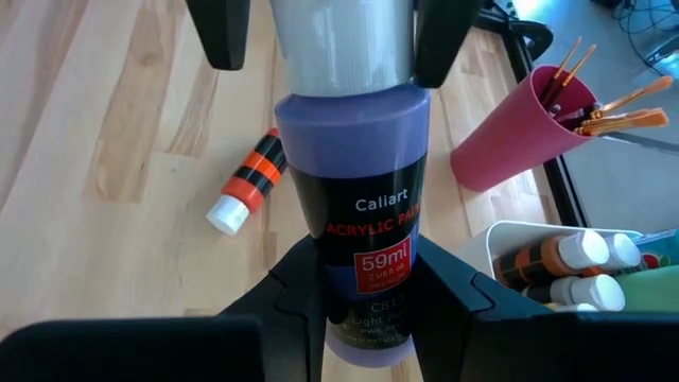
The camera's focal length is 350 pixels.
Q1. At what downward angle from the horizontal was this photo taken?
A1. About 60°

